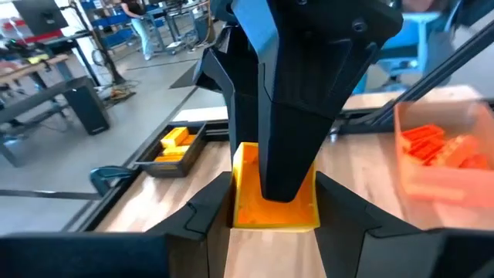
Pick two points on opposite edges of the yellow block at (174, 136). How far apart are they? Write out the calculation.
True size ≈ 7.9 cm
Endpoints: (163, 147), (186, 127)
Apparent size = √((186 - 163)² + (147 - 127)²) = 30 px
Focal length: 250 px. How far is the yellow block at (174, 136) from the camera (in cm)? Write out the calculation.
Distance = focal length · true size / apparent size = 250 · 7.9 / 30 = 65.8 cm
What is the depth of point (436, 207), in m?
0.35
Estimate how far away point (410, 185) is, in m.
0.37
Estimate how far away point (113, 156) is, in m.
2.66
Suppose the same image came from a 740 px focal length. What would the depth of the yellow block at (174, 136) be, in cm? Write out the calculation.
Distance = focal length · true size / apparent size = 740 · 7.9 / 30 = 194.9 cm
